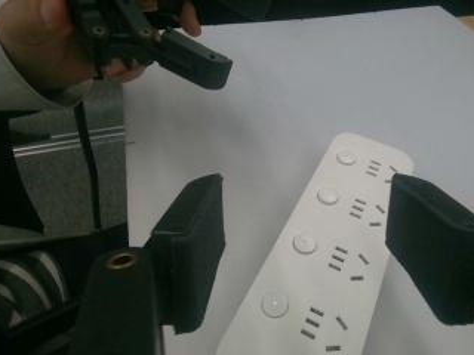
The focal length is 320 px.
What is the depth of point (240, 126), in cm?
32.2
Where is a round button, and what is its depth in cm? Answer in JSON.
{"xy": [274, 303], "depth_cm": 17.8}
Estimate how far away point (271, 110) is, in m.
0.34
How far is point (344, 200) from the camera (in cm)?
23.0
